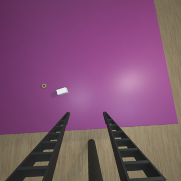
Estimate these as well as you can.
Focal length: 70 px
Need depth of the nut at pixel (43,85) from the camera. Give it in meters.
roughly 0.304 m

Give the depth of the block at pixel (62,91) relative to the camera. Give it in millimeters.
roughly 280 mm

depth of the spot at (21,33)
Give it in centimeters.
roughly 33.7 cm

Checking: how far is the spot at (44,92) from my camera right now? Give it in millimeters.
roughly 305 mm

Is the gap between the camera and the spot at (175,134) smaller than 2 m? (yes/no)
yes

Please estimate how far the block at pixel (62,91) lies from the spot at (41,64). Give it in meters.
roughly 0.167 m

